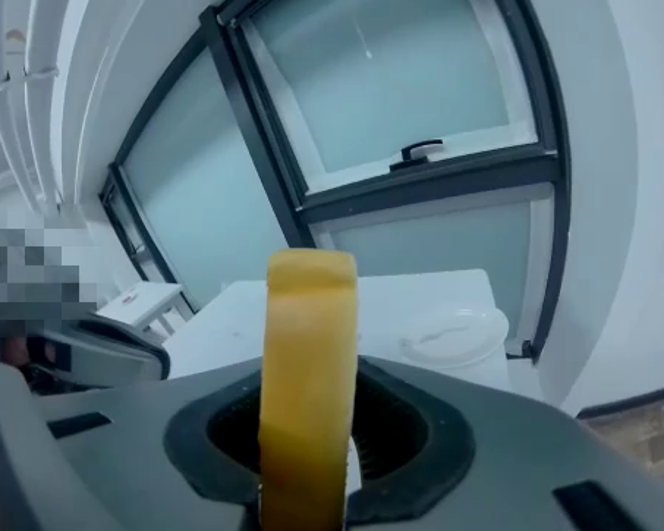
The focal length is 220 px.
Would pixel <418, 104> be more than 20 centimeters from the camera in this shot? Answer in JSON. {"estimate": true}
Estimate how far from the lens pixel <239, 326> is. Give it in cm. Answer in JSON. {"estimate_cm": 54}
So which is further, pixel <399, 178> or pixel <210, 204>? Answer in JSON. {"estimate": "pixel <210, 204>"}
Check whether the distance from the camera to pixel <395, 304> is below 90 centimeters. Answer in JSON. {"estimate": true}
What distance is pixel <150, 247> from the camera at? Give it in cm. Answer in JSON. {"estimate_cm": 166}
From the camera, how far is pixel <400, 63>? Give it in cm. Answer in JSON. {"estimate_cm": 47}
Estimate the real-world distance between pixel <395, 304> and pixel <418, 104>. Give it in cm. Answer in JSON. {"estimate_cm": 56}
